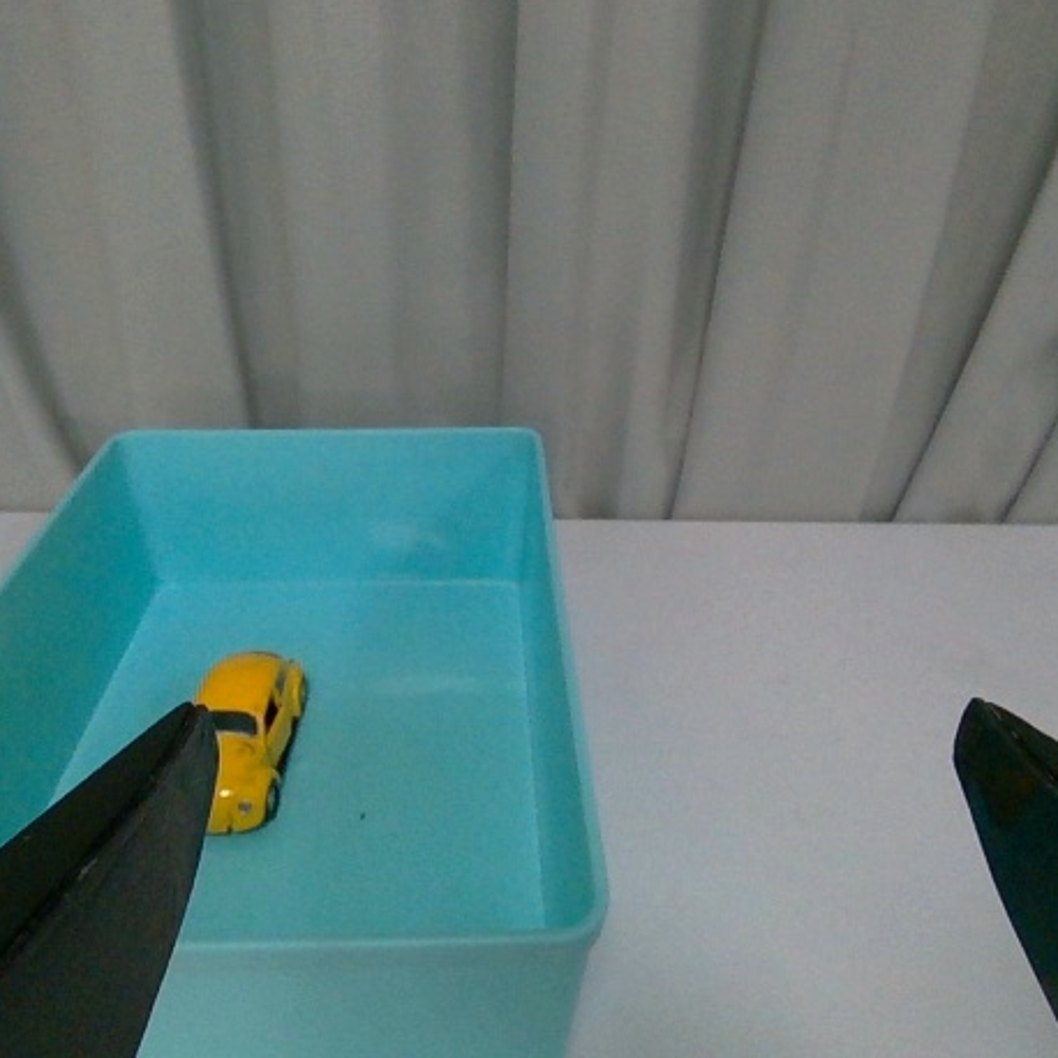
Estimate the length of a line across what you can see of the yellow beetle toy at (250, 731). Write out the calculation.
True size: about 7.7 cm
Endpoints: (250, 652), (250, 830)
Size in the image = 830 - 652 = 178 px
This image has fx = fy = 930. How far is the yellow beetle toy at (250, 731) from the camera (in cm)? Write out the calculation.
Distance from the camera = focal length * true size / size in the image = 930 * 7.7 / 178 = 40.2 cm
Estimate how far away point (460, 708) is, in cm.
46.8
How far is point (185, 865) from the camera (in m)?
0.092
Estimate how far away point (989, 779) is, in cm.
9.4
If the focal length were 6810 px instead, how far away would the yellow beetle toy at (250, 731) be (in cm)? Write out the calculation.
Distance from the camera = focal length * true size / size in the image = 6810 * 7.7 / 178 = 294.6 cm
